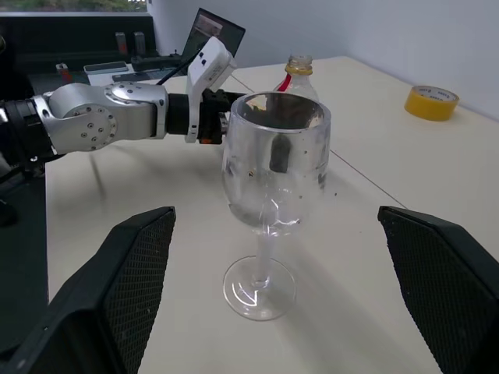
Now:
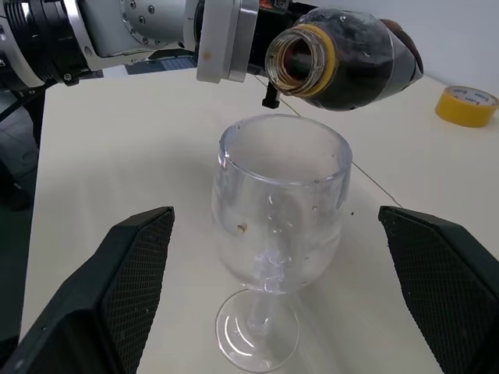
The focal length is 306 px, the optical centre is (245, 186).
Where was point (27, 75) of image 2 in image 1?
moved
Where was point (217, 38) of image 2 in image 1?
moved
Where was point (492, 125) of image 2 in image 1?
[454, 118]
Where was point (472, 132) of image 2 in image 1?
[438, 125]
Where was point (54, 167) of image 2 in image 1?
[60, 164]
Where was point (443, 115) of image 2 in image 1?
[412, 111]
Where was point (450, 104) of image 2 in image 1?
[417, 101]
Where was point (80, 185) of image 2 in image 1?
[87, 178]
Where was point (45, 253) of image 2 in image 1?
[61, 236]
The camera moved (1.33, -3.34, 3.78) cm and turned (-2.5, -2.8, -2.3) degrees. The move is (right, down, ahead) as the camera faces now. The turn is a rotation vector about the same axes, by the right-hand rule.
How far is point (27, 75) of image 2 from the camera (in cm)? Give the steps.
In image 1: it moved, so can't triangulate
Estimated depth: about 22.3 cm
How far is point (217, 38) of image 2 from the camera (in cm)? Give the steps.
In image 1: it moved, so can't triangulate
Estimated depth: about 17.3 cm
